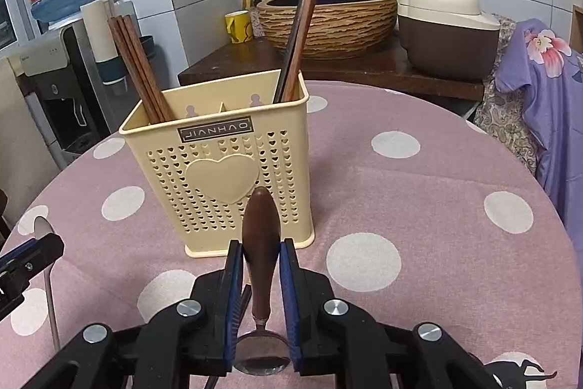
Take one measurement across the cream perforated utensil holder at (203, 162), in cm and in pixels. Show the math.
Real size ~ 13.0 cm
Edge pixels: (144, 173), (307, 157)
Size in the image = sqrt((307 - 144)**2 + (173 - 157)**2) = 164 px
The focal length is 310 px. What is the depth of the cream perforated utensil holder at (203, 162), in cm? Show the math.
Distance from the camera = focal length * real size / size in the image = 310 * 13.0 / 164 = 24.6 cm
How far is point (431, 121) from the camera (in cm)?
43.2
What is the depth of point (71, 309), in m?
0.264
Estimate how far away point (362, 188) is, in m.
0.343
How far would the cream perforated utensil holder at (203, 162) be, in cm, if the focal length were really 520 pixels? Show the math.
Distance from the camera = focal length * real size / size in the image = 520 * 13.0 / 164 = 41.2 cm
